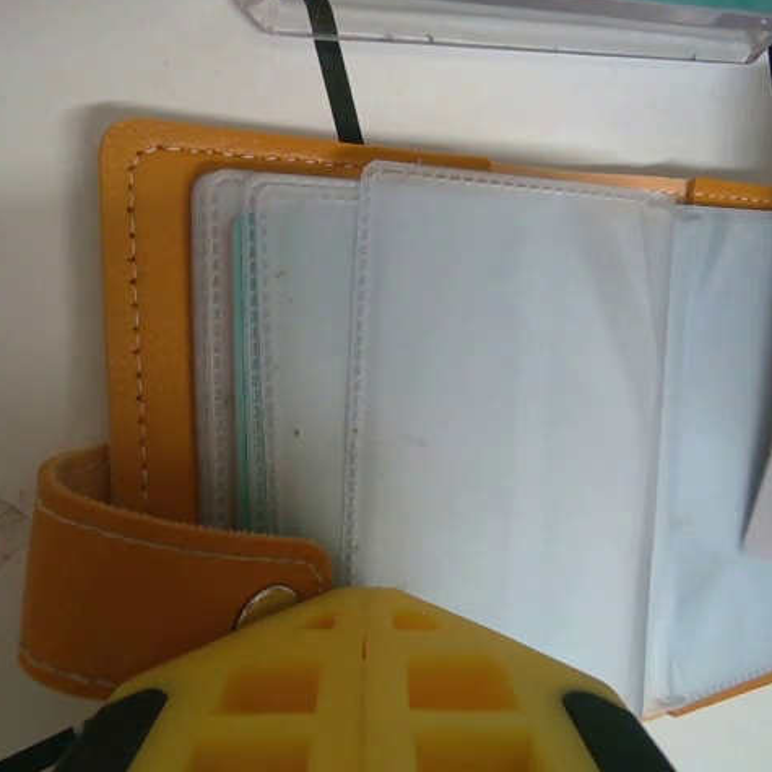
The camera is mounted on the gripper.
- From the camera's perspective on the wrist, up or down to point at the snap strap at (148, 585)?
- To point right at the snap strap at (148, 585), the image-frame shift for the gripper is up.
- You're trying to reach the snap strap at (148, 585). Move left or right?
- The snap strap at (148, 585) lies to the gripper's left.
